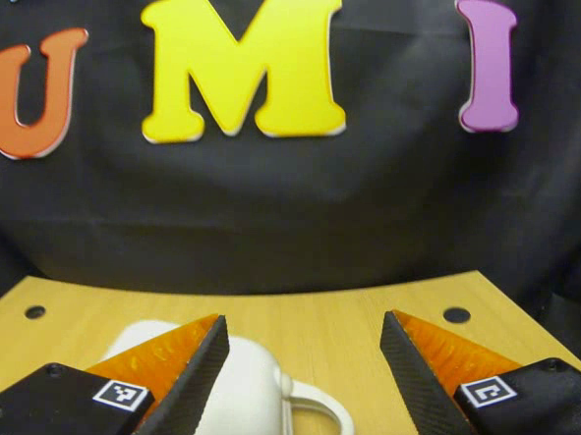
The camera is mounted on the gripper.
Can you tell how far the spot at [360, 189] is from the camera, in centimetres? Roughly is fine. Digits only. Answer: 54
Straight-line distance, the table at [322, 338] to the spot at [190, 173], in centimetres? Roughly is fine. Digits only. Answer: 39
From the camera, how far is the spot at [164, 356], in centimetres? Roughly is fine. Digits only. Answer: 10
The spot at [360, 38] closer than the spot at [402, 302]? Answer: yep
